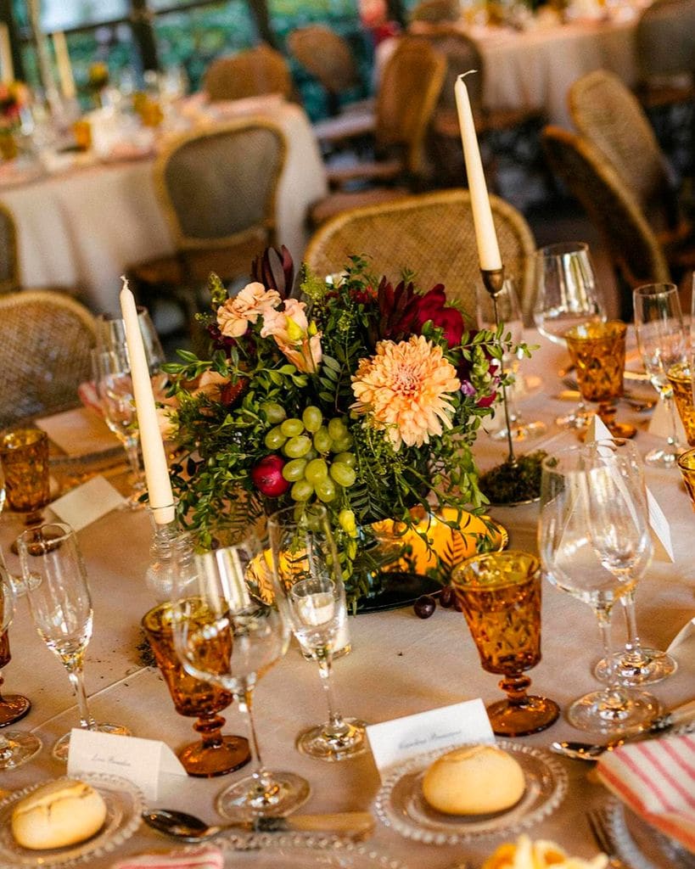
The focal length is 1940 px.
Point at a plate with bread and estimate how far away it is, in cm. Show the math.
Pixel: (470, 792)
Endpoints: (374, 805), (565, 777)
Apparent size = sqrt((565 - 374)^2 + (805 - 777)^2) = 193 px
Real size: about 13.9 cm
Distance from the camera = focal length * real size / apparent size = 1940 * 13.9 / 193 = 139.7 cm
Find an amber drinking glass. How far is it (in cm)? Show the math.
Pixel: (507, 632)
Endpoints: (491, 552), (524, 733)
Apparent size = sqrt((524 - 491)^2 + (733 - 552)^2) = 184 px
Real size: about 14.4 cm
Distance from the camera = focal length * real size / apparent size = 1940 * 14.4 / 184 = 151.8 cm
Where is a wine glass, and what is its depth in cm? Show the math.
Pixel: (237, 656)
Endpoints: (216, 549), (266, 815)
Apparent size = sqrt((266 - 216)^2 + (815 - 549)^2) = 271 px
Real size: about 20.6 cm
Distance from the camera = focal length * real size / apparent size = 1940 * 20.6 / 271 = 147.5 cm
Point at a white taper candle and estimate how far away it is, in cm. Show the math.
Pixel: (147, 415)
Endpoints: (124, 278), (165, 523)
Apparent size = sqrt((165 - 124)^2 + (523 - 278)^2) = 248 px
Real size: about 21.0 cm
Distance from the camera = focal length * real size / apparent size = 1940 * 21.0 / 248 = 164.3 cm
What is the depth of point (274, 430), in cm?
169.4
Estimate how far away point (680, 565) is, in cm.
177.8
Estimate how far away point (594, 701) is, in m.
1.546
